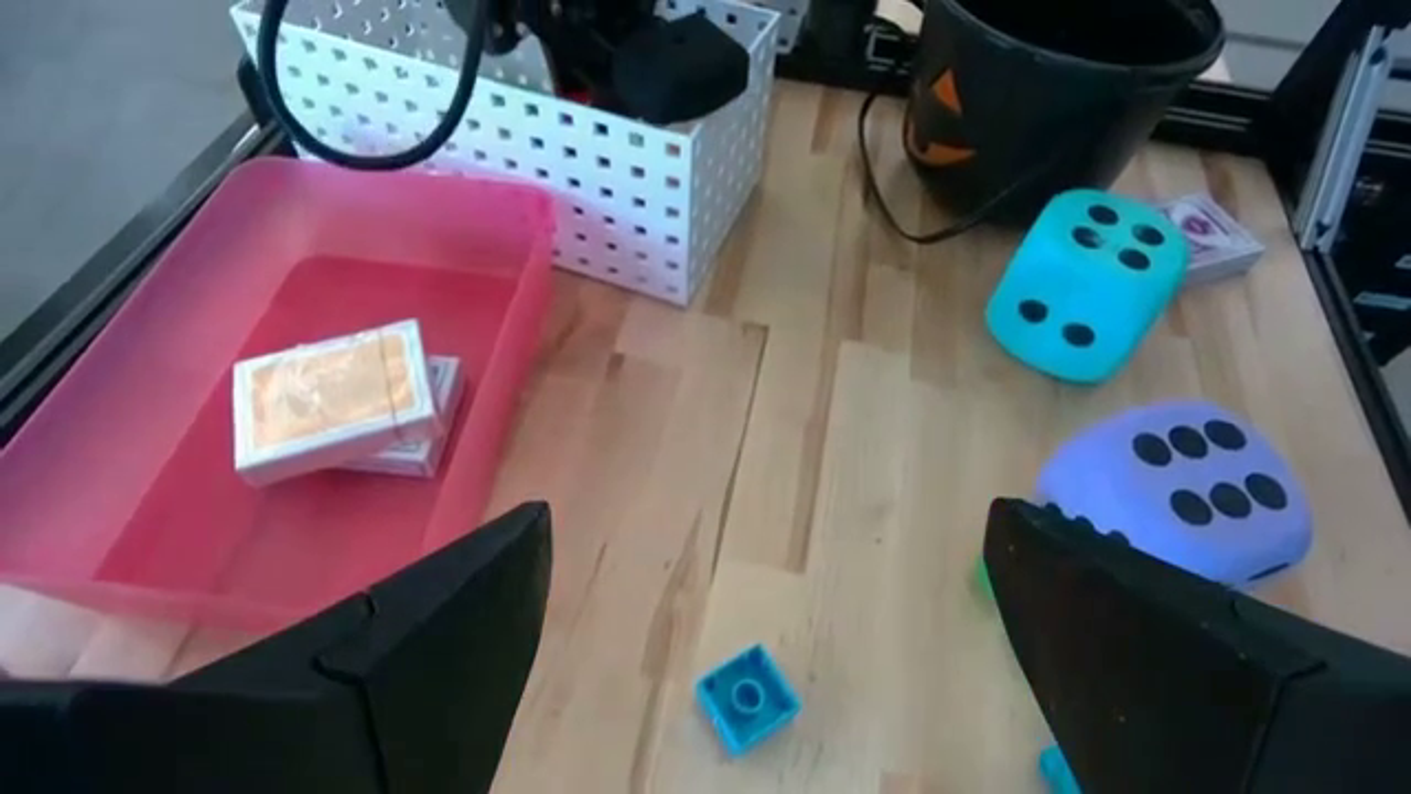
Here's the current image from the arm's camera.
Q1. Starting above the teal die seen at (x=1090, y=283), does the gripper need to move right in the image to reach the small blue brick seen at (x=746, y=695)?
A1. No.

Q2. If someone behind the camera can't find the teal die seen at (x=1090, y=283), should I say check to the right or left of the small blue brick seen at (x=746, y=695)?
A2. Right.

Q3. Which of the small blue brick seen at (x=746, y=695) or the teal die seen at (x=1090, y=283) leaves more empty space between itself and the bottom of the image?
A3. The teal die.

